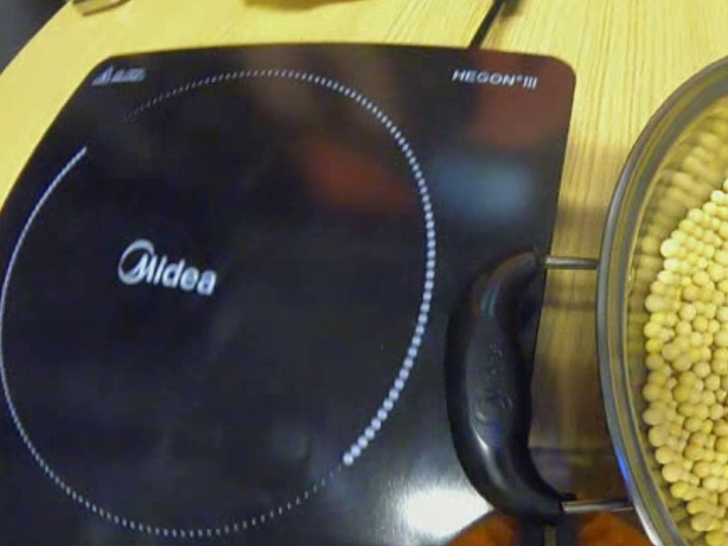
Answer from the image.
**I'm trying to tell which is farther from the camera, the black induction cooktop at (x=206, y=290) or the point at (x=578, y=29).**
The point at (x=578, y=29).

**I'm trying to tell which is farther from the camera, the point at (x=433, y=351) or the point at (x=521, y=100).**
The point at (x=521, y=100).

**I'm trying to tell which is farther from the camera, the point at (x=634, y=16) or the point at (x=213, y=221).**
The point at (x=634, y=16).

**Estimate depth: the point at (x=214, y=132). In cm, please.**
21.9 cm.

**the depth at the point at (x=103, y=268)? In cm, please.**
20.0 cm.

